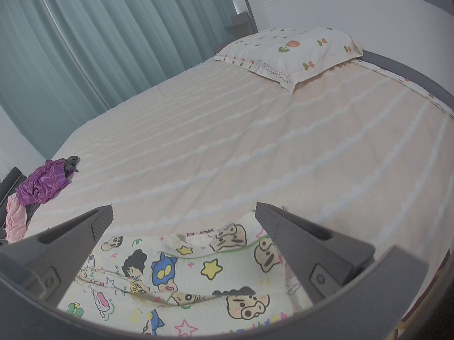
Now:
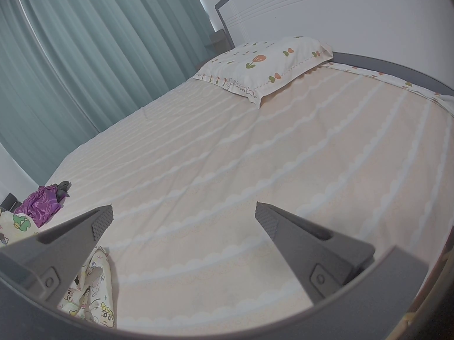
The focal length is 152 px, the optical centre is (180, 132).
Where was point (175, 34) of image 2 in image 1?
[195, 13]
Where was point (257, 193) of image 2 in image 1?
[299, 178]
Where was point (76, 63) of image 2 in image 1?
[89, 36]
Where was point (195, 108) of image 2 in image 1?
[219, 88]
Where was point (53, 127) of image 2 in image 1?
[62, 101]
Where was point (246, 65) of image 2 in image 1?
[279, 49]
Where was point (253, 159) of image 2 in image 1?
[291, 144]
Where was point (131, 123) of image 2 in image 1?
[145, 100]
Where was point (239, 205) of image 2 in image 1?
[280, 190]
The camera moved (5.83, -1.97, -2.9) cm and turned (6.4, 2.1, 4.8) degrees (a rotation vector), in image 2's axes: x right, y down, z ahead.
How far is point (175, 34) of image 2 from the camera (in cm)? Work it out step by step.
Match in image 1: (195, 13)
Lens distortion: too large to triangulate
Depth ≈ 134.2 cm
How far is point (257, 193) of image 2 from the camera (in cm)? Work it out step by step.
Match in image 1: (299, 178)
Lens distortion: too large to triangulate
Depth ≈ 22.0 cm
